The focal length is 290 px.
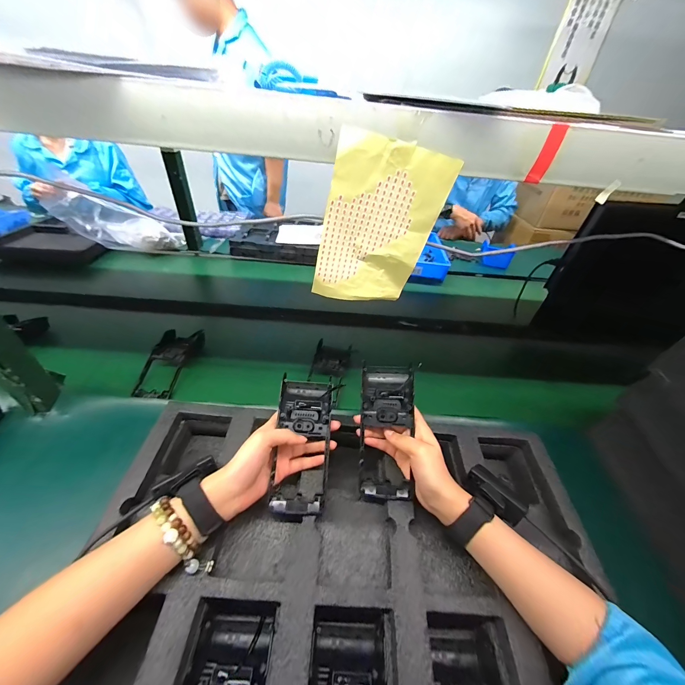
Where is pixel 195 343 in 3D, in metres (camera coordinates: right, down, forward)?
(-0.322, 0.001, 0.634)

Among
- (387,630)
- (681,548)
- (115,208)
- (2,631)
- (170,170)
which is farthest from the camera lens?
(115,208)

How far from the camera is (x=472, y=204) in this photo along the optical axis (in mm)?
1444

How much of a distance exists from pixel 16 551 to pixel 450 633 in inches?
22.27

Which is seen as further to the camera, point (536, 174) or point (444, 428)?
point (444, 428)

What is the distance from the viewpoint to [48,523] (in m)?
0.41

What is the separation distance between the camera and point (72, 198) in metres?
0.88

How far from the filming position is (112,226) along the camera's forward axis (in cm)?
96.6

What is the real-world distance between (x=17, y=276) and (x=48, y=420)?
76.4 centimetres

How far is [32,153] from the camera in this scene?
3.817 feet

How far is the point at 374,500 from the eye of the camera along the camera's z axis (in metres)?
0.39

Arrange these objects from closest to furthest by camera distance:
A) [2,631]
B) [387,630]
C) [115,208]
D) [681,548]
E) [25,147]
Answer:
[2,631] < [387,630] < [681,548] < [115,208] < [25,147]

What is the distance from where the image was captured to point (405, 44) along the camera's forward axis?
62.71 inches

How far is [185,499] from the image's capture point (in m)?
0.30

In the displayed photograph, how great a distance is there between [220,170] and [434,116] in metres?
1.32

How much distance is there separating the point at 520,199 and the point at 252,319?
1443 millimetres

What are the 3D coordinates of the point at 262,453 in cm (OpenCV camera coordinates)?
(-9.4, 13.1, 34.1)

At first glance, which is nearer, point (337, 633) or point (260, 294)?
point (337, 633)

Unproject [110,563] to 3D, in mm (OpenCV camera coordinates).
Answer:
(-212, 201, 264)

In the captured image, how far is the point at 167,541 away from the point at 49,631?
0.09 meters

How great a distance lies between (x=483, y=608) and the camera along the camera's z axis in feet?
1.00

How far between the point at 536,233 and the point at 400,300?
949mm

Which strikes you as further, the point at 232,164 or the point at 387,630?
the point at 232,164
